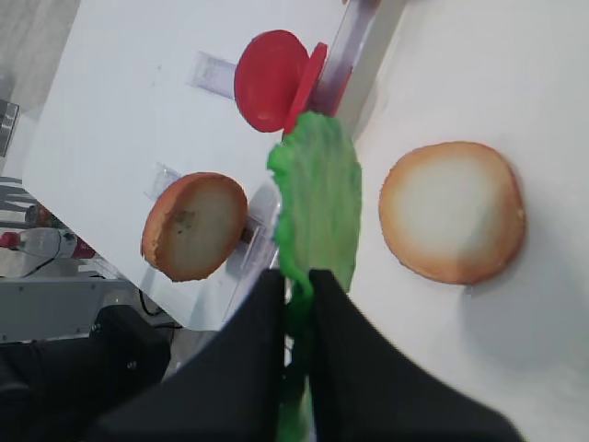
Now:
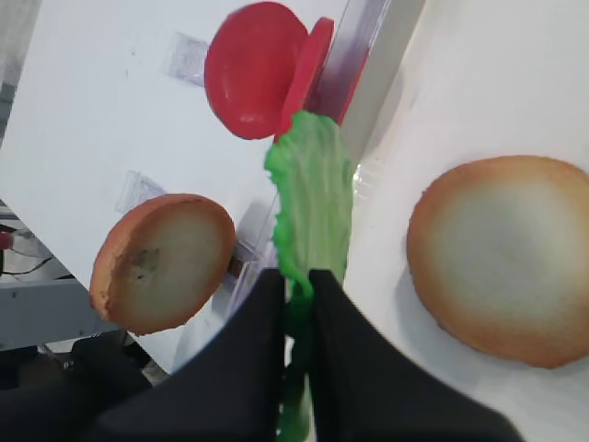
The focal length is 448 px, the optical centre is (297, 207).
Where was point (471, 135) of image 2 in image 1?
[425, 131]
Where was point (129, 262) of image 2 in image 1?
[174, 219]
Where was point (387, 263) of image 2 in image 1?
[365, 226]
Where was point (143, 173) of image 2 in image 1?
[166, 165]
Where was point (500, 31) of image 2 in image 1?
[445, 58]
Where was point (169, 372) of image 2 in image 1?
[187, 326]
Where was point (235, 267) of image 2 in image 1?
[247, 235]
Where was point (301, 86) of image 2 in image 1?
[305, 91]
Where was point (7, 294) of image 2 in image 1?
[15, 287]
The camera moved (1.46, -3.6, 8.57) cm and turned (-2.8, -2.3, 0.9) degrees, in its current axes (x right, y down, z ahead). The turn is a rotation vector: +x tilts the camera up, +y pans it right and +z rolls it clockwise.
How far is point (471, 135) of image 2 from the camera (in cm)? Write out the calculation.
Match in image 1: (425, 131)
Lens distortion: small
Corrected for the turn = (425, 131) rotated by (2.8, 2.3, -0.9) degrees = (445, 105)
Shift in y = 105 − 135 = -30 px
Pixels from centre = 105 − 207 = -102 px
Depth = (focal length × move down − pixels from centre × move ahead) / shift = (448 × (-3.6) − (-102) × 8.57) / (-30) = (-1612.8 − (-874.14)) / (-30) = -738.66 / (-30) = 24.6 cm
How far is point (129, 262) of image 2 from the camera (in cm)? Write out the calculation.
Match in image 1: (174, 219)
Lens distortion: small
Corrected for the turn = (174, 219) rotated by (2.8, 2.3, -0.9) degrees = (193, 199)
Shift in x = 193 − 129 = 64 px
Pixels from centre = 193 − 297 = -104 px
Depth = (focal length × move right − pixels from centre × move ahead) / shift = (448 × 1.46 − (-104) × 8.57) / 64 = (654.08 − (-891.28)) / 64 = 1545.36 / 64 = 24.1 cm
